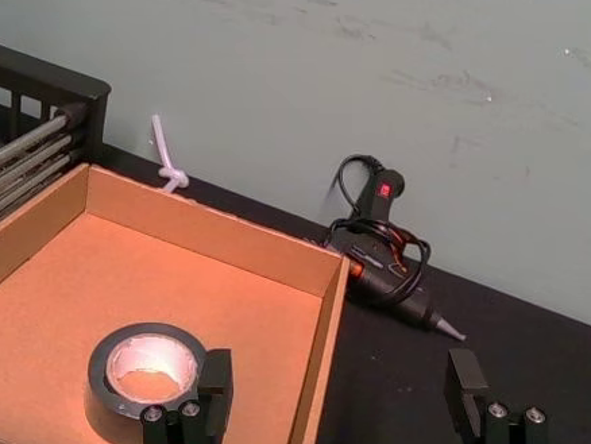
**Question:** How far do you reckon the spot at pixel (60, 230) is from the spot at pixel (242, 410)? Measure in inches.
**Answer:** about 7.1 inches

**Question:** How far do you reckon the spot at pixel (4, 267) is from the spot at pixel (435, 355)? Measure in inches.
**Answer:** about 11.0 inches

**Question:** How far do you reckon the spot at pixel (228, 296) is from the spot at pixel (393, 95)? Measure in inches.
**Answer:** about 7.8 inches

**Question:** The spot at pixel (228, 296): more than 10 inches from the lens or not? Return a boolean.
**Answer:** true

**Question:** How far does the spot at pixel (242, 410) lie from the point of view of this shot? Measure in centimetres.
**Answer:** about 29.2 centimetres

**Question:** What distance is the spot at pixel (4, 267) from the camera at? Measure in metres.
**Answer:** about 0.317 metres

